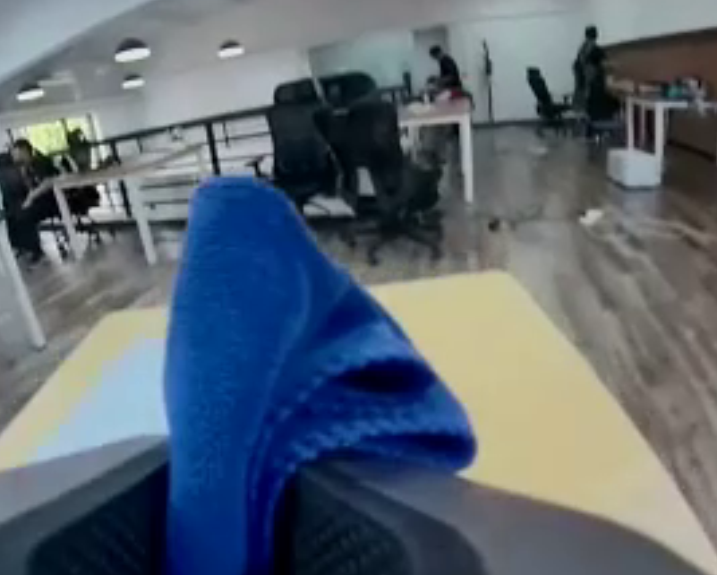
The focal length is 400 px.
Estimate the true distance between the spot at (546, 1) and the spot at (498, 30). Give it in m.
0.723 meters

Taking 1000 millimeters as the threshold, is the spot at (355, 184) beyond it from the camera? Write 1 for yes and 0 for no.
1

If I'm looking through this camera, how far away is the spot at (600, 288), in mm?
2031 millimeters

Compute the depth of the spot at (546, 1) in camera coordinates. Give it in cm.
438.0 centimeters

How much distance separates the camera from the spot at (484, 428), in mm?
358 millimeters

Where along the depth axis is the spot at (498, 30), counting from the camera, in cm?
468.2 centimeters

